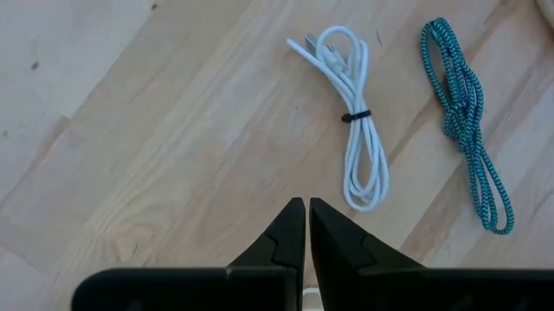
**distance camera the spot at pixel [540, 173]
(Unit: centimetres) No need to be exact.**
around 21 cm

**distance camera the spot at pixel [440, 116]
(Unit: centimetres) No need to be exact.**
around 20 cm

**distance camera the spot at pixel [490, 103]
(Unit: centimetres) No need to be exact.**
around 20 cm

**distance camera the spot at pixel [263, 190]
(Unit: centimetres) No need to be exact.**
around 19 cm

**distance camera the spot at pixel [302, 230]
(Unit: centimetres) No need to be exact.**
around 8 cm

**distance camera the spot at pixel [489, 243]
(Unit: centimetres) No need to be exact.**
around 21 cm

